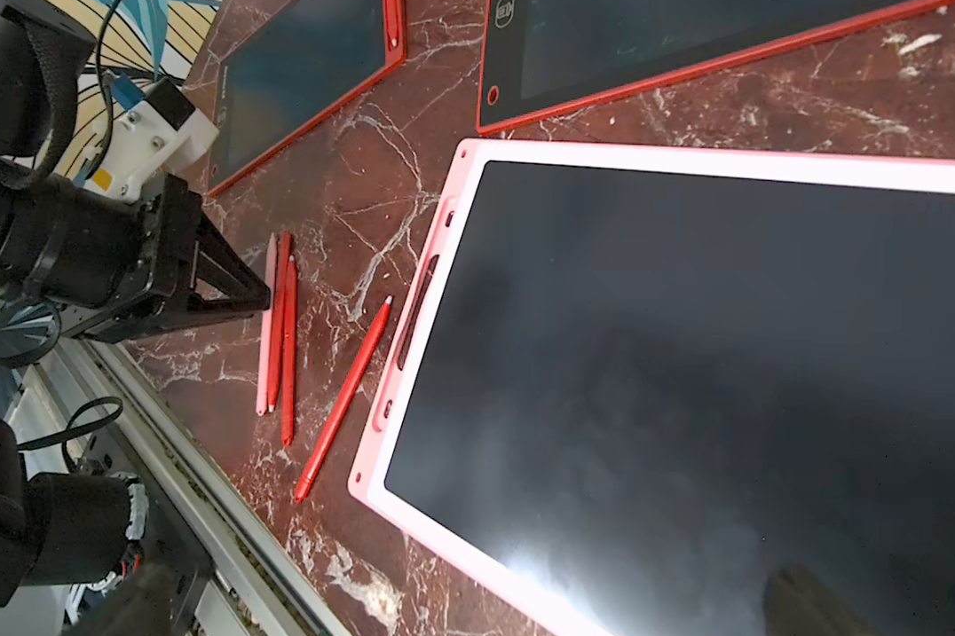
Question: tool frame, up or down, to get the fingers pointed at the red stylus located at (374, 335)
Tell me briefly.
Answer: You'd move down.

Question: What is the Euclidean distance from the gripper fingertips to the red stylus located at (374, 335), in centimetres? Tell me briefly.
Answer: 24.5 cm.

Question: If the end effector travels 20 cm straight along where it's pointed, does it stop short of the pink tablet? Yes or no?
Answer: No.

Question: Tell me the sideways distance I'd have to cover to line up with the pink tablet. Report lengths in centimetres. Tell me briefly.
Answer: 13.8 cm right, approximately.

